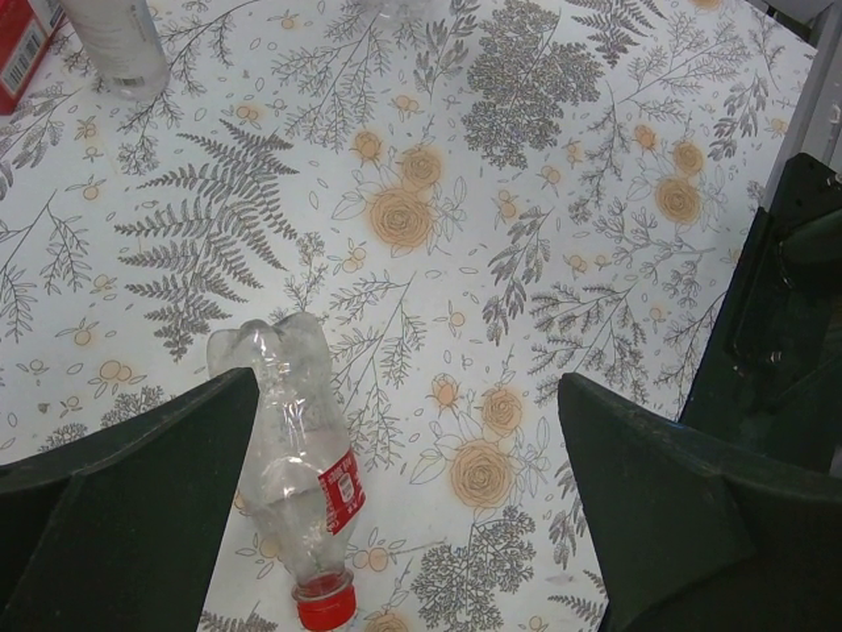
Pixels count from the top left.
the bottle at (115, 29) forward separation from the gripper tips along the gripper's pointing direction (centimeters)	21
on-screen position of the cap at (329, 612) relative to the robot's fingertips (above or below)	below
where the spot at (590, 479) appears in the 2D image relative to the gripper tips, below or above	below
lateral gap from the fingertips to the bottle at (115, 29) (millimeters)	left 156
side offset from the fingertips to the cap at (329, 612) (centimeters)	left 4
